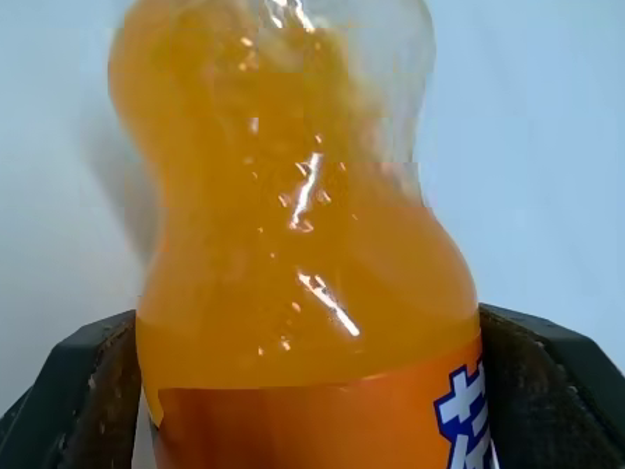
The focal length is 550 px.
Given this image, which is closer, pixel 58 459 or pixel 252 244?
pixel 58 459

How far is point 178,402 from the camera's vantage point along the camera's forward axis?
0.074 metres

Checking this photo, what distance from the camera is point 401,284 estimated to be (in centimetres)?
8.0

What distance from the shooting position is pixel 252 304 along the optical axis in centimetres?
7.6

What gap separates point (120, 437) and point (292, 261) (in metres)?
0.036

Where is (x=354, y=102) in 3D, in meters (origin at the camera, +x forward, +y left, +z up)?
(0.091, -0.006, 0.021)

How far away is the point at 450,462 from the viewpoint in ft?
0.247

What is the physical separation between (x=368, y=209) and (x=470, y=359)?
0.027 meters

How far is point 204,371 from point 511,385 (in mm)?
46

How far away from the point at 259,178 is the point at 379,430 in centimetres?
3.9

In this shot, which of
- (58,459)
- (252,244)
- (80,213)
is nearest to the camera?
(58,459)

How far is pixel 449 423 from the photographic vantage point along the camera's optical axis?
7.6 centimetres

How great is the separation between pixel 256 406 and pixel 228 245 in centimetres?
2.3

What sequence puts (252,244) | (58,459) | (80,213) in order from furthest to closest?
(80,213) > (252,244) > (58,459)

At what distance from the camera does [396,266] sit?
8.2cm

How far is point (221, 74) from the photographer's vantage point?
83mm

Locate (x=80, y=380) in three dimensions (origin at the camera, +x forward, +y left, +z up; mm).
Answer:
(67, 30, -19)

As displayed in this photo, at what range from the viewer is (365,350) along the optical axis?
73mm

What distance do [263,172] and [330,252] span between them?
0.050ft

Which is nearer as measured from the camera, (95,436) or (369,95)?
(95,436)

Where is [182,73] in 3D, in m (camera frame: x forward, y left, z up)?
(0.084, 0.020, 0.025)

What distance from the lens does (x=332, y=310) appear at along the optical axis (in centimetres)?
7.5

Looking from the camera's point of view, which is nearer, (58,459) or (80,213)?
(58,459)
